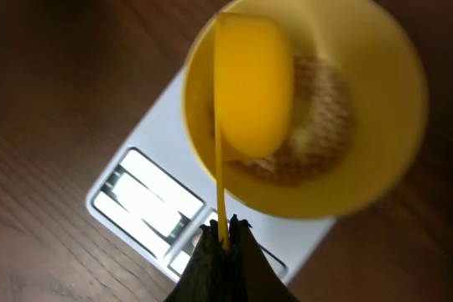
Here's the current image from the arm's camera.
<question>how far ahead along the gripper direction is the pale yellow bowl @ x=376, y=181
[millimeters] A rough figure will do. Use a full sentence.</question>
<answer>Moving straight along its axis, the tool tip reaches the level of the pale yellow bowl @ x=376, y=181 after 47 millimeters.</answer>
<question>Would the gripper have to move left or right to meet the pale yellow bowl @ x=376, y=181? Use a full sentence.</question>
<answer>From the hand's current position, the pale yellow bowl @ x=376, y=181 is to the right.</answer>
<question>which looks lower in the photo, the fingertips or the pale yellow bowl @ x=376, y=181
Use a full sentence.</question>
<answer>In the photo, the fingertips appear lower than the pale yellow bowl @ x=376, y=181.</answer>
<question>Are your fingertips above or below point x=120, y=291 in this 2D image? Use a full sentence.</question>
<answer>In the 2D image, the fingertips are above point x=120, y=291.</answer>
